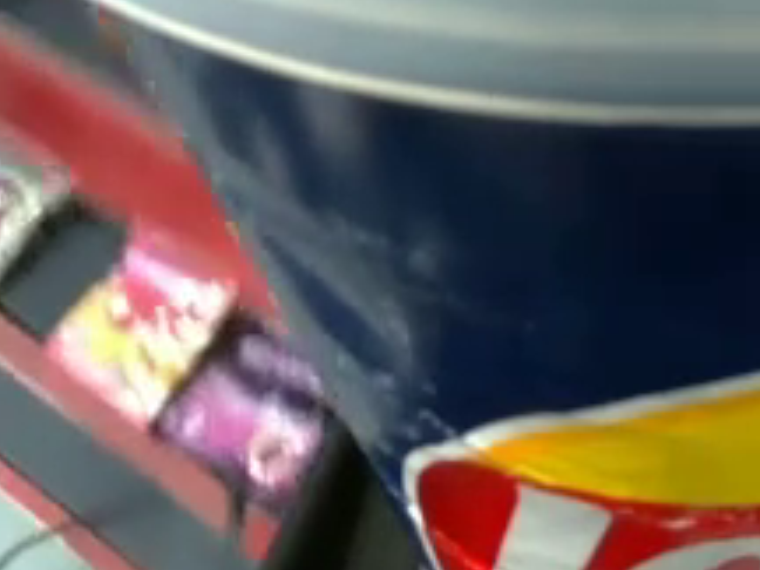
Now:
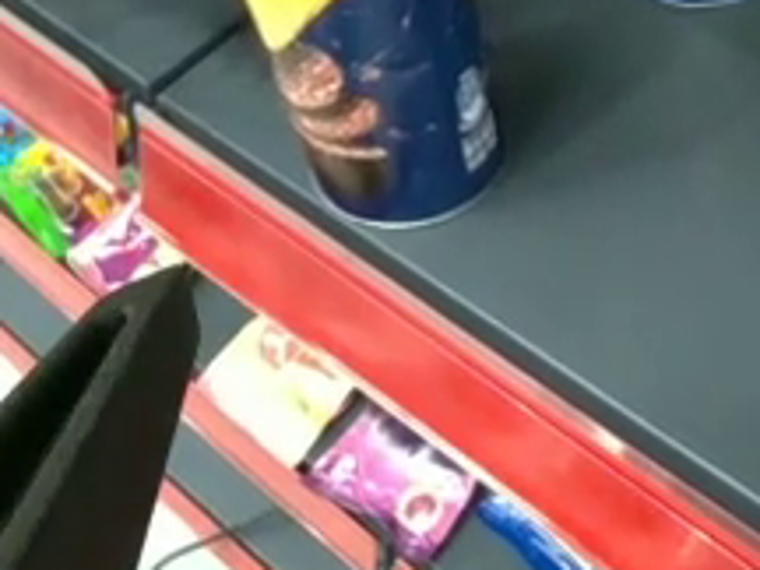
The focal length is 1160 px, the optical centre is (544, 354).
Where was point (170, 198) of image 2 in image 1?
[18, 104]
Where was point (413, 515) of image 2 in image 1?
[264, 465]
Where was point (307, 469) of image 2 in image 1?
[160, 430]
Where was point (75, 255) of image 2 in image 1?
out of view
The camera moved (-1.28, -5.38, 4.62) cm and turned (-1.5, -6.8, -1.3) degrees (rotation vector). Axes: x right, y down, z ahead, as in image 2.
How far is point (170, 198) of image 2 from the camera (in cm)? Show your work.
Same point in image 1: (18, 104)
Lens distortion: small
With the camera's turn undone = (18, 104) rotated by (1.5, 6.8, 1.3) degrees = (179, 74)
Parallax in y = 74 − 198 = -124 px
Pixels from centre = 74 − 354 = -280 px
Depth = (focal length × move down − pixels from centre × move ahead) ÷ parallax = (1160 × (-5.38) − (-280) × 4.62) ÷ (-124) = (-6240.8 − (-1293.6)) ÷ (-124) = -4947.2 ÷ (-124) = 39.9 cm
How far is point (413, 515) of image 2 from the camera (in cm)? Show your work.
Same point in image 1: (264, 465)
Lens distortion: small
With the camera's turn undone = (264, 465) rotated by (1.5, 6.8, 1.3) degrees = (405, 428)
Parallax in y = 428 − 515 = -87 px
Pixels from centre = 428 − 354 = 74 px
Depth = (focal length × move down − pixels from centre × move ahead) ÷ parallax = (1160 × (-5.38) − 74 × 4.62) ÷ (-87) = (-6240.8 − 341.88) ÷ (-87) = -6582.68 ÷ (-87) = 75.7 cm
